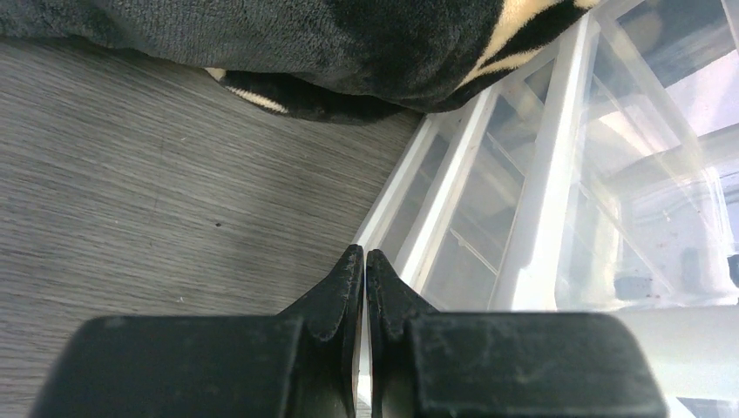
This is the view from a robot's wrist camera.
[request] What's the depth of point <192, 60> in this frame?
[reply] 171 mm.
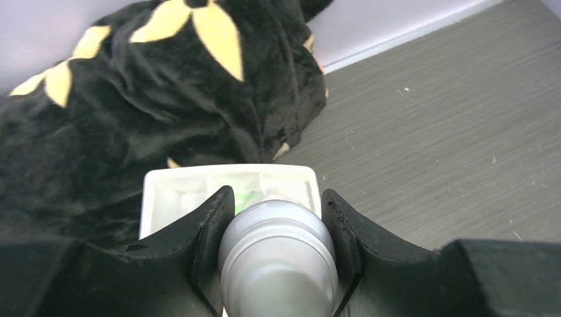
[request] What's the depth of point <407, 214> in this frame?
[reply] 505 mm.
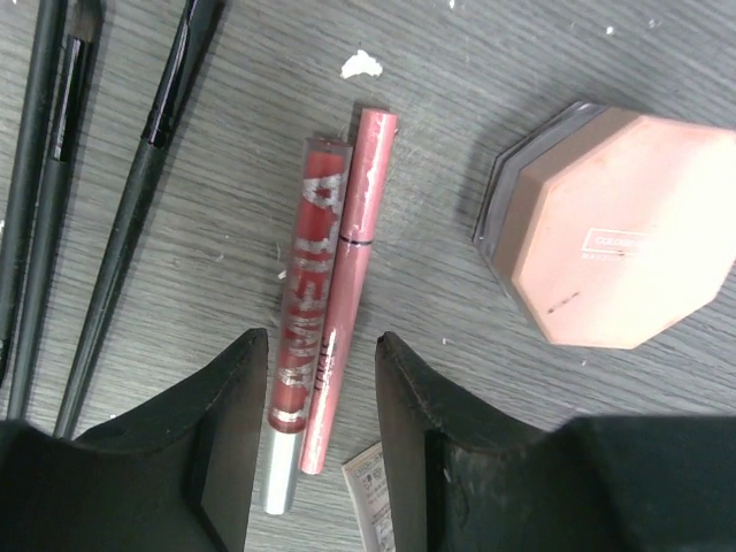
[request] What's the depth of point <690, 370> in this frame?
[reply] 201 mm.
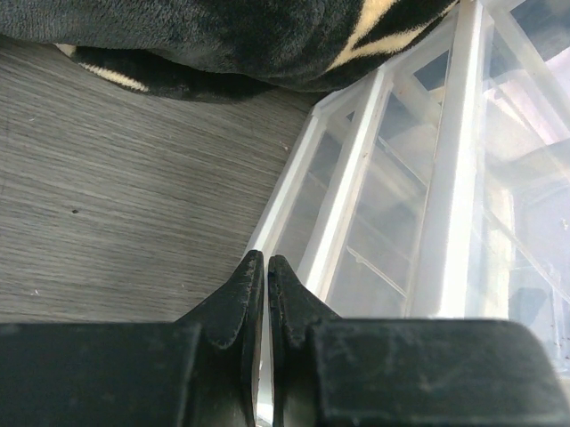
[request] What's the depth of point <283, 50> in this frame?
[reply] 191 mm.
